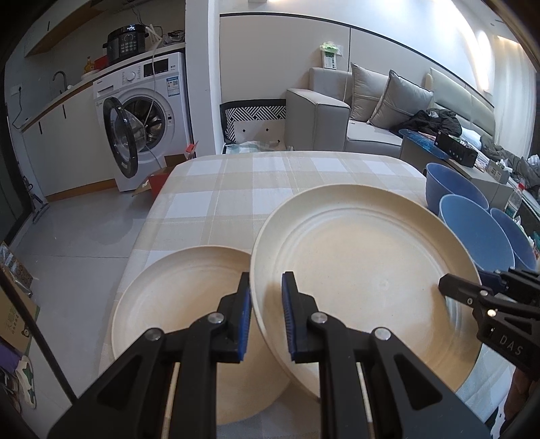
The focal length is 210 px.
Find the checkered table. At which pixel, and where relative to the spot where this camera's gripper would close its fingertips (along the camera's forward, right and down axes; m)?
(236, 189), offset (0.255, -0.059, -0.101)

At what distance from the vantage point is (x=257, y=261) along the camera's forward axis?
0.126 metres

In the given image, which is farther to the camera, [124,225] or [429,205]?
[124,225]

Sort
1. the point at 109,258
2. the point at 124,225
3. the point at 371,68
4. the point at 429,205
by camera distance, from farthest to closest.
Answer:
1. the point at 371,68
2. the point at 124,225
3. the point at 109,258
4. the point at 429,205

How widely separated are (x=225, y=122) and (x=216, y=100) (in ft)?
0.997

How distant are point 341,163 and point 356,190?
33.4cm

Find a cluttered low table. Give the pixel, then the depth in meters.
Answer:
(421,153), 0.671 meters

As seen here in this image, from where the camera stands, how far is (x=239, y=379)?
0.487ft

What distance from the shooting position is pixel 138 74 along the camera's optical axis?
73.1 centimetres

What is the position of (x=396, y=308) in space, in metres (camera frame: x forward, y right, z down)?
(0.122, 0.095, 0.062)

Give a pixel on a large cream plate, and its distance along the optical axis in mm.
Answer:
[365, 270], 146 mm

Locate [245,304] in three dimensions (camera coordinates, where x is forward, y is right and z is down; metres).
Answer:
(0.091, -0.011, 0.037)

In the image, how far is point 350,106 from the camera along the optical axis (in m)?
1.326

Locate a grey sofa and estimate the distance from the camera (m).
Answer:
[338, 115], 0.858 m

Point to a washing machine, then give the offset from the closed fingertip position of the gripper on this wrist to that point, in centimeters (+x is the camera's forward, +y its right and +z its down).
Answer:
(149, 115), offset (78.9, -68.2, -65.8)

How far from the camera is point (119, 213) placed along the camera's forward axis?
1.045 metres

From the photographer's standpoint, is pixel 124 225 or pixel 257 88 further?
pixel 257 88

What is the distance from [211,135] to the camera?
111.1 cm

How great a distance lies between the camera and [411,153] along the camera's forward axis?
0.735 m

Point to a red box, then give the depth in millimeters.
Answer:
[159,179], 899 millimeters

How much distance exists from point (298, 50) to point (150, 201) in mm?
1533

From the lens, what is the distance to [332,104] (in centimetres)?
83.6

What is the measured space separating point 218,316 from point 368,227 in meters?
0.155
